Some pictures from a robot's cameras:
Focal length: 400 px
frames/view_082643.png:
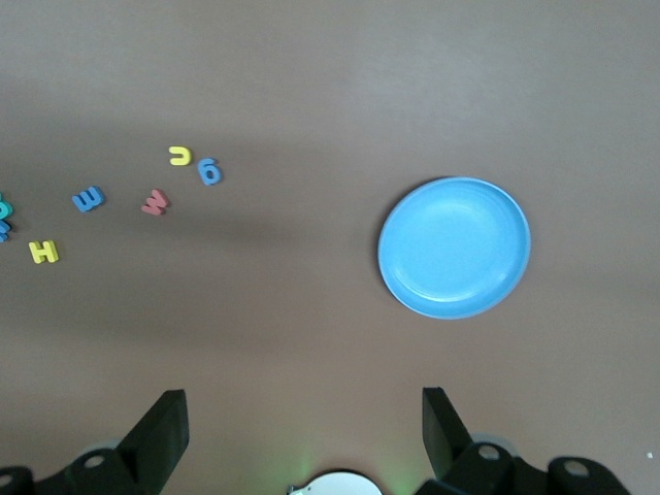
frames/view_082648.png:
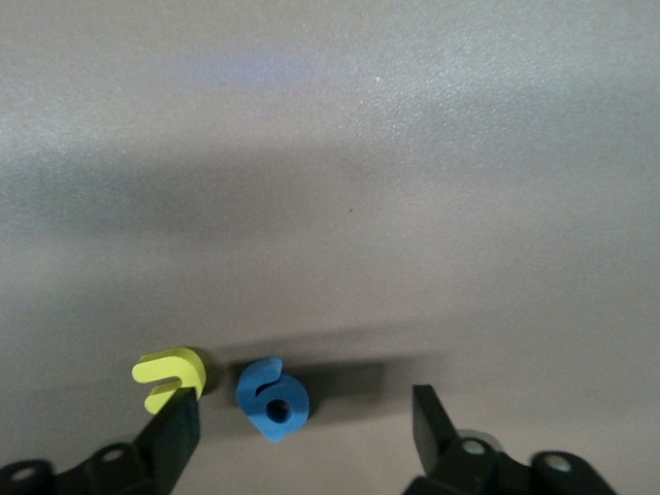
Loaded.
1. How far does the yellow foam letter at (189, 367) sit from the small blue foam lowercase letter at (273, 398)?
35 millimeters
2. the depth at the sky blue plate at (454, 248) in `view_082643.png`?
542 millimeters
